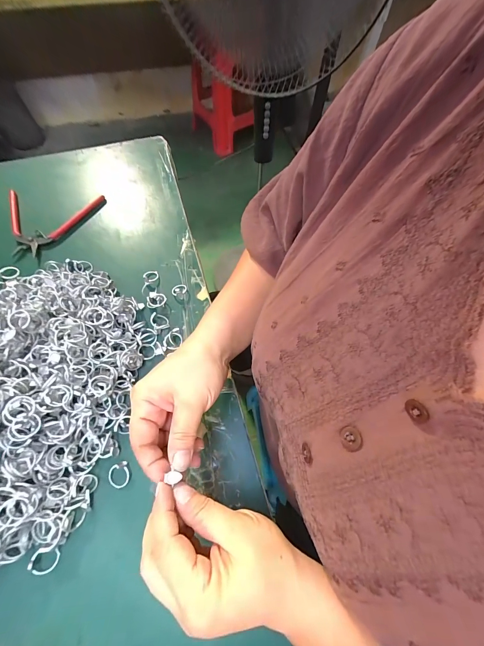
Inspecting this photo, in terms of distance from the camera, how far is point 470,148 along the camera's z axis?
0.427 feet

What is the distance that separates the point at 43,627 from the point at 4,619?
3.4cm

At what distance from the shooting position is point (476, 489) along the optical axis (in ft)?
0.384

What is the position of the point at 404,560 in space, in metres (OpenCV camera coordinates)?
(0.080, 0.116, 0.132)

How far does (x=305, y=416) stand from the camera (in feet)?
0.617

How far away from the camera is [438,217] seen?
139 millimetres

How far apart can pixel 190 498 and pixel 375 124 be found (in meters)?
0.277

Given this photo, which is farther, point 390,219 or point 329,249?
point 329,249

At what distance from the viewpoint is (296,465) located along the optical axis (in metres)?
0.198

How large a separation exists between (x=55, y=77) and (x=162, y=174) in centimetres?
168.3

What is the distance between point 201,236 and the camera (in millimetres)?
1339

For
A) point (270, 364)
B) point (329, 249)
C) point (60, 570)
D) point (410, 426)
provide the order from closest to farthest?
point (410, 426)
point (329, 249)
point (270, 364)
point (60, 570)

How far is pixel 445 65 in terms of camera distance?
136 mm

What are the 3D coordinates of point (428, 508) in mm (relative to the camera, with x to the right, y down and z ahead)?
(89, 88, 128)

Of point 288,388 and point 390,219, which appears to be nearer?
point 390,219

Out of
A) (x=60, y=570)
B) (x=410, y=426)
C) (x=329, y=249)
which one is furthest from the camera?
(x=60, y=570)

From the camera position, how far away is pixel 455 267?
130 mm

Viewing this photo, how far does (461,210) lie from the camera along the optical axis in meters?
0.131

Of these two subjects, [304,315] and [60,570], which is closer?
[304,315]

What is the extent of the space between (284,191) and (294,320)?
13.7 centimetres

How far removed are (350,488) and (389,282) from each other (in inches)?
4.73

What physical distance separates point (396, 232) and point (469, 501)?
0.135m

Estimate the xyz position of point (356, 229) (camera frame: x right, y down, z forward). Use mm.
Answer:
(73, -59, 171)
